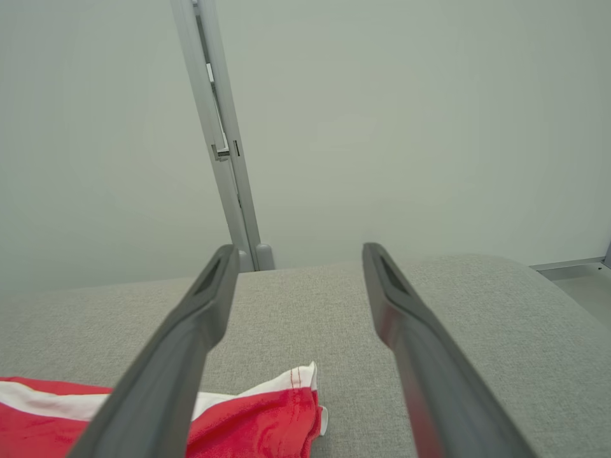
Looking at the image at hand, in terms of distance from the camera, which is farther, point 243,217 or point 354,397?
point 243,217

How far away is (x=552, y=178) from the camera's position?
0.724 m

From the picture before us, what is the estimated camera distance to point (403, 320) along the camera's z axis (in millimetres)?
78

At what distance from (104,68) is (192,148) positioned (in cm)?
21.5

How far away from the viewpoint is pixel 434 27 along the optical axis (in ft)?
1.891

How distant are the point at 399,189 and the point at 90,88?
2.201 ft

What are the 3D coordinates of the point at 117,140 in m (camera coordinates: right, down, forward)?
(-0.389, -0.184, 0.619)

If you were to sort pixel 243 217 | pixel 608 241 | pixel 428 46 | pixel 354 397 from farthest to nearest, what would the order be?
pixel 608 241 → pixel 243 217 → pixel 428 46 → pixel 354 397

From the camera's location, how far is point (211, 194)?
2.238ft

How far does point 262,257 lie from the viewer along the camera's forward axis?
76.4cm

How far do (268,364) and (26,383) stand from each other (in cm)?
22.0

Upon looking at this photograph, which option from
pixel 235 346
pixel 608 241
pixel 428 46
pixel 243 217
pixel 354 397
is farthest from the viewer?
pixel 608 241

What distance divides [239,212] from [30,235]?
514 mm

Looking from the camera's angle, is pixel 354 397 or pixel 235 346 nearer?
pixel 354 397

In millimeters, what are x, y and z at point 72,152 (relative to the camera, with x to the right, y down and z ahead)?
(-493, -163, 623)

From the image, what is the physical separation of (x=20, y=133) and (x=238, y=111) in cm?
46.1

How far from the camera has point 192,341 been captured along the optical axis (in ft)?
0.235

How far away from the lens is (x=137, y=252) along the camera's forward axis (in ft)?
2.410

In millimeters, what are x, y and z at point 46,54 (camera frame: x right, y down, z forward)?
(-488, -331, 541)

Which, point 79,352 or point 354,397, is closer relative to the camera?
point 354,397

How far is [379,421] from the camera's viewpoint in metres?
0.234

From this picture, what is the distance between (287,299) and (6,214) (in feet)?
2.467

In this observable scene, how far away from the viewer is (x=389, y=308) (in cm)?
8.3
